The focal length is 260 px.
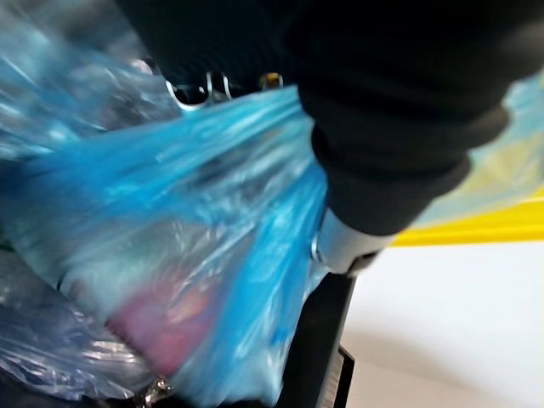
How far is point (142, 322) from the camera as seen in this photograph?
129 mm

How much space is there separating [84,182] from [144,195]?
30mm

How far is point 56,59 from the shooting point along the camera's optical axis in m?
0.112

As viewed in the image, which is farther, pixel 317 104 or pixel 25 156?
pixel 25 156

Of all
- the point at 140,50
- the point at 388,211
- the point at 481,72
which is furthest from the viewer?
the point at 140,50

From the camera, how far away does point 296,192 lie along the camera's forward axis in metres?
0.106

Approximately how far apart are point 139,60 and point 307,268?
0.389ft

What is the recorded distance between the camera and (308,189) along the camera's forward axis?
10.3 cm

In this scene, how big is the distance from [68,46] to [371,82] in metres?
0.136

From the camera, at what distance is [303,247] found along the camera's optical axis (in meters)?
0.105

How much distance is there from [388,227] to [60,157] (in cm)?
14.9

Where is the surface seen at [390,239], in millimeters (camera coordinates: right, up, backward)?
(32, -8, -76)

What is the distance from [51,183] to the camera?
0.417 ft

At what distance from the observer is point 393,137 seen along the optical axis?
0.162ft

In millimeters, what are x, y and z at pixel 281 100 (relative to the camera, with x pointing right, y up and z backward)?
(1, 43, -100)

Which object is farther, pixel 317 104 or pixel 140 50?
pixel 140 50

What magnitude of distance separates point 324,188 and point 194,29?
0.066 metres

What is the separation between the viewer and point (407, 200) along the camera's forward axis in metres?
0.060

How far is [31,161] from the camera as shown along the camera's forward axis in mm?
124

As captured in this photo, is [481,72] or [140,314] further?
[140,314]

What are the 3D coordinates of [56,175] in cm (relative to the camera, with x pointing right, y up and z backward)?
(-11.0, 1.7, -12.6)

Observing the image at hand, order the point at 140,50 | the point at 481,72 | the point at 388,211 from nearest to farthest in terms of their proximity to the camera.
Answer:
1. the point at 481,72
2. the point at 388,211
3. the point at 140,50
